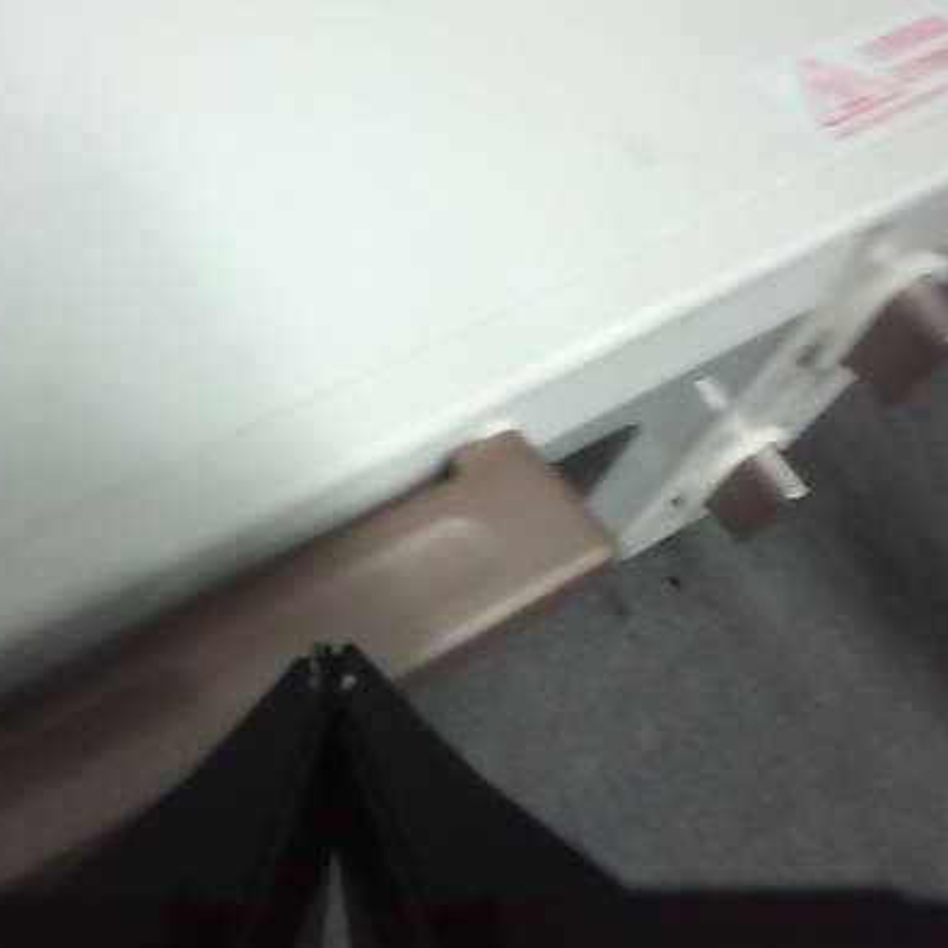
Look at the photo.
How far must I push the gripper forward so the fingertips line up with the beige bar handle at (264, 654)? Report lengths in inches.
1.2

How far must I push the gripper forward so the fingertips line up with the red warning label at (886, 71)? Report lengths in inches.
4.5

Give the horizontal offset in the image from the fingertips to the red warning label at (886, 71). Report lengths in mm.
right: 103

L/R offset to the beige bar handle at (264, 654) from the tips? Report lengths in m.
left: 0.011

